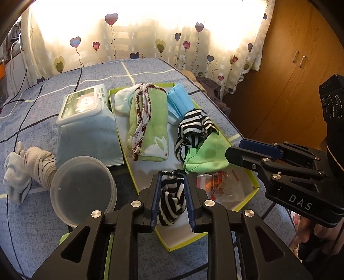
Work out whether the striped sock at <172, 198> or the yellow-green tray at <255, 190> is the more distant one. the yellow-green tray
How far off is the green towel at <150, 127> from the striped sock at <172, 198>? about 93 millimetres
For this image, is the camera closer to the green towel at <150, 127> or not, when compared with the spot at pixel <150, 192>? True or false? false
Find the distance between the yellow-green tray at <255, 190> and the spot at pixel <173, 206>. about 123 millimetres
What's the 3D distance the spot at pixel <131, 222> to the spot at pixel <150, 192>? about 32 millimetres
